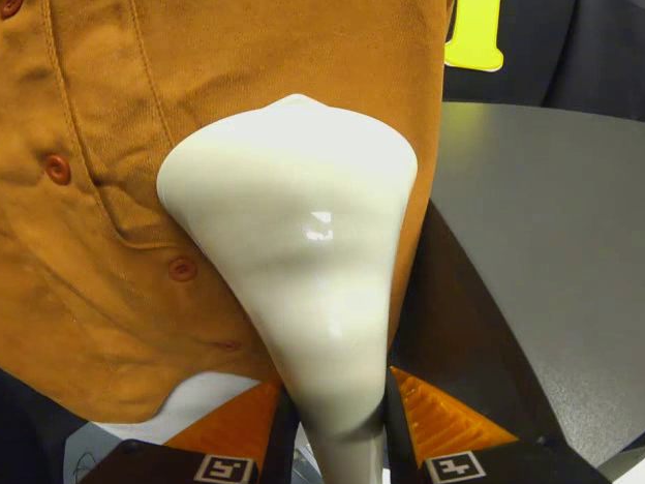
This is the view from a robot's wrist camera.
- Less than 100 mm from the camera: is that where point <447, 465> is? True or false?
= true
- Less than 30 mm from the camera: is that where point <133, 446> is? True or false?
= false
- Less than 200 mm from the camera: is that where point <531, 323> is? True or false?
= true
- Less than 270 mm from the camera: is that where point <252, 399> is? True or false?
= true
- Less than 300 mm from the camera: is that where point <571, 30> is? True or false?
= false
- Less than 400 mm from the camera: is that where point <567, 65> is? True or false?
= false
